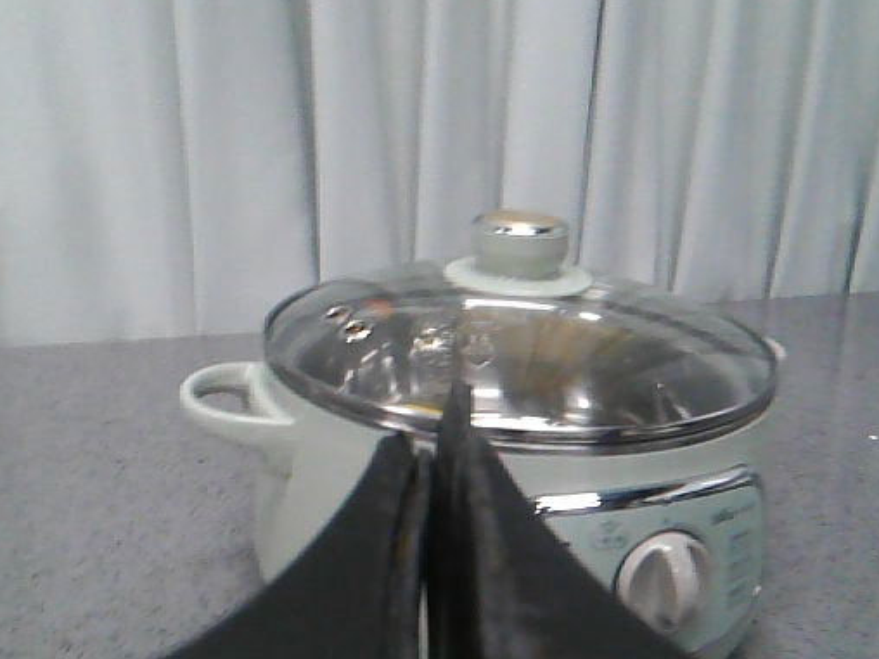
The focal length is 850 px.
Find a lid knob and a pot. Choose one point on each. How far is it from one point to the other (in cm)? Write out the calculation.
Lid knob: pixel (518, 244), depth ≈ 37.7 cm
Pot: pixel (644, 448), depth ≈ 30.7 cm
Gap in the image plane ≈ 8.8 cm
Depth gap = 37.7 - 30.7 = 7.0 cm
Total distance = sqrt(gap in the image plane^2 + depth gap^2) = sqrt(8.8^2 + 7.0^2) = 11.2 cm
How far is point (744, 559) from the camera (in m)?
0.336
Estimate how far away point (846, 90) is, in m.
0.962
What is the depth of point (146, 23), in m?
0.700
